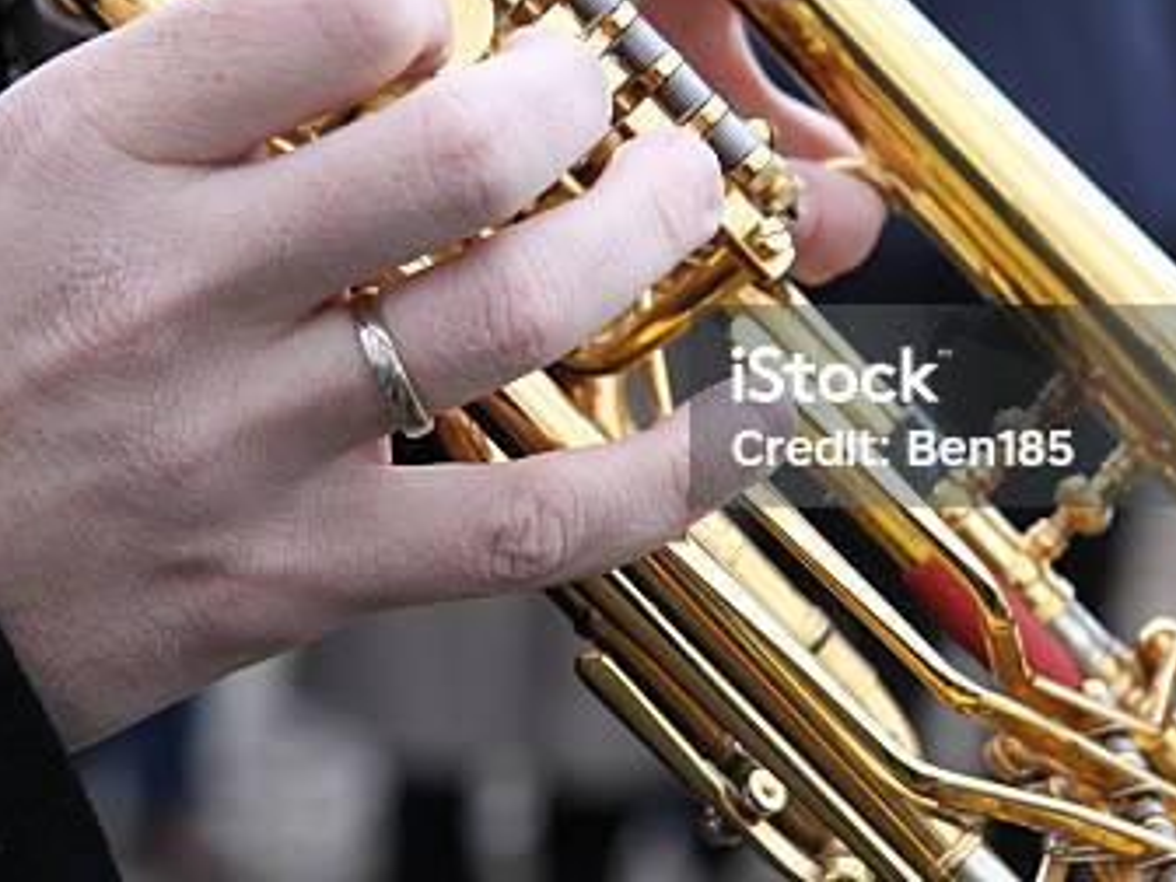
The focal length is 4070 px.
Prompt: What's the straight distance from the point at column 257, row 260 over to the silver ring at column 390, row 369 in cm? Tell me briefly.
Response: About 2.6 centimeters.

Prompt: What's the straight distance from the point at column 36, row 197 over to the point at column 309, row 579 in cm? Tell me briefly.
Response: About 6.8 centimeters.

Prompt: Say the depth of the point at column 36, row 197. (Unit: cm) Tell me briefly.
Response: 54.7 centimeters, roughly.

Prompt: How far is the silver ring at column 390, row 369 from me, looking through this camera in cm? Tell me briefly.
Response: Somewhere near 55.6 centimeters.

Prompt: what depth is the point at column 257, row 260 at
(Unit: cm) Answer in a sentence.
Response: It's 54.4 centimeters away.

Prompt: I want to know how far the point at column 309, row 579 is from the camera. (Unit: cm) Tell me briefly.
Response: 56.8 centimeters, roughly.

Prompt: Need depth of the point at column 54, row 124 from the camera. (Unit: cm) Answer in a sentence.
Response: The point at column 54, row 124 sits about 54.8 centimeters away.

